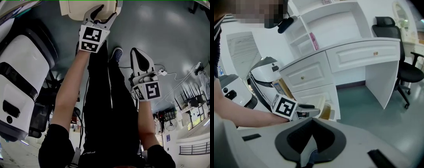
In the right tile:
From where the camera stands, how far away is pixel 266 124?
0.429ft

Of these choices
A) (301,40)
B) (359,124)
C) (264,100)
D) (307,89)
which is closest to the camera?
(307,89)

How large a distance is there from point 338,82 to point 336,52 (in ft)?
3.048

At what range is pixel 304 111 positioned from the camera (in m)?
0.198

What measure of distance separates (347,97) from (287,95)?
0.952m

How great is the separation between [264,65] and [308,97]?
0.870m

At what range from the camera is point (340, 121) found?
2.153ft

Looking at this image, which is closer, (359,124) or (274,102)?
(274,102)

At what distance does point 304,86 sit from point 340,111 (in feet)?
2.151

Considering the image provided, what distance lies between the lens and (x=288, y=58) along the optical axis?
1.047 metres

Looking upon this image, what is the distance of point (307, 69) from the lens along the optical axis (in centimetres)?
38.7

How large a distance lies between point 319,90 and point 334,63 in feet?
0.745

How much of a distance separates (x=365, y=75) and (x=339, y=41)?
0.768m

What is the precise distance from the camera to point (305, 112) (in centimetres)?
20.4

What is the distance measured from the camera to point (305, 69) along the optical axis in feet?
1.269

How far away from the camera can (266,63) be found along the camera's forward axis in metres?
0.705

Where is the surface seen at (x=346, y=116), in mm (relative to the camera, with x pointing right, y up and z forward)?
(376, -425, 688)

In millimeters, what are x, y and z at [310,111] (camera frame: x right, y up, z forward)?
(-32, -108, 216)

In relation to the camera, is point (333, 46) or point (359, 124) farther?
point (359, 124)

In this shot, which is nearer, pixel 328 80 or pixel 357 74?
pixel 328 80

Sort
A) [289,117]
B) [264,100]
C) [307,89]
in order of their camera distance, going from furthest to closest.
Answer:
[264,100], [307,89], [289,117]

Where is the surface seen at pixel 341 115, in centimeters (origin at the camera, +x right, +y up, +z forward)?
(31.2, -42.6, 72.9)

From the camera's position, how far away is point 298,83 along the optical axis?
452mm
